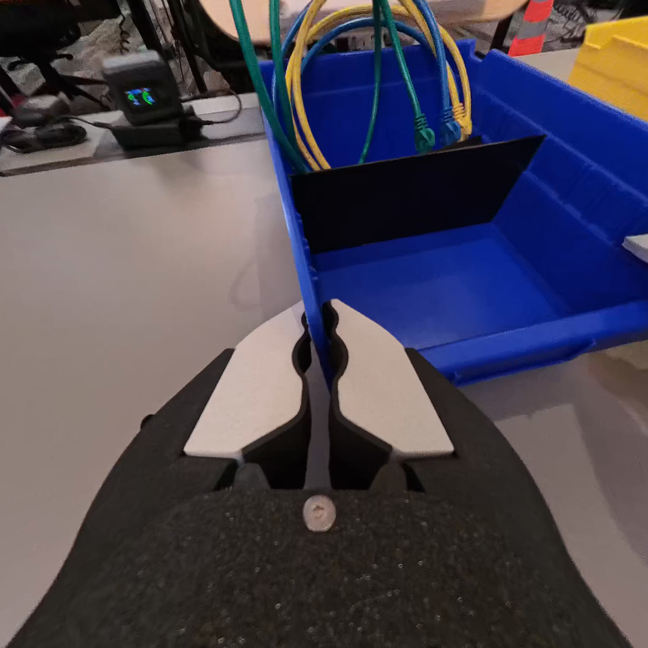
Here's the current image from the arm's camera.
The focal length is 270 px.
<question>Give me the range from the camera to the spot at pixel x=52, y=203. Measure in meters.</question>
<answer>0.334 m</answer>
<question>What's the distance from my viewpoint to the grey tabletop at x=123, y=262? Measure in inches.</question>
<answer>10.8 in</answer>
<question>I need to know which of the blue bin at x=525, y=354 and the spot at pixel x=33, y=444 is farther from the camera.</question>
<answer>the spot at pixel x=33, y=444</answer>
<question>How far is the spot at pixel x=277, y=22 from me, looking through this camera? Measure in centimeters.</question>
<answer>16.4 cm</answer>
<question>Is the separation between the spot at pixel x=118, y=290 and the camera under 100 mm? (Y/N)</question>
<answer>N</answer>
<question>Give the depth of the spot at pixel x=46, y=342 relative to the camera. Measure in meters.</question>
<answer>0.228 m</answer>
